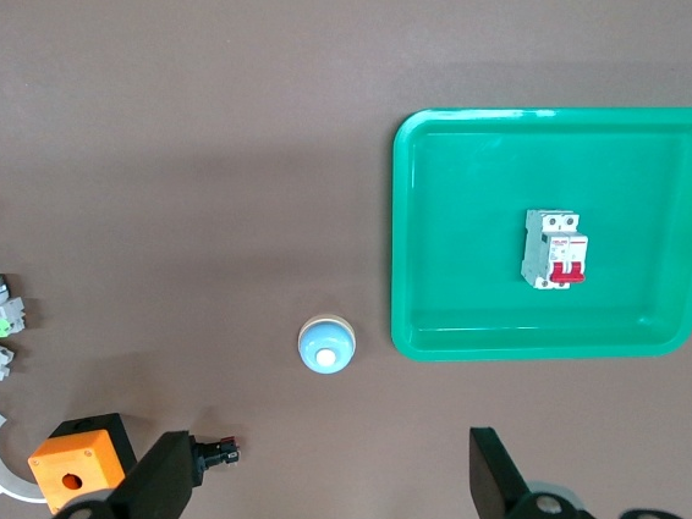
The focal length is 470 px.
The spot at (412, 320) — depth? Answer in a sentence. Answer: By my estimate, the spot at (412, 320) is 0.524 meters from the camera.
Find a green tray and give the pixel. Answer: (407, 215)
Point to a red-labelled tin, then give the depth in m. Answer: The camera can't see the red-labelled tin from here.
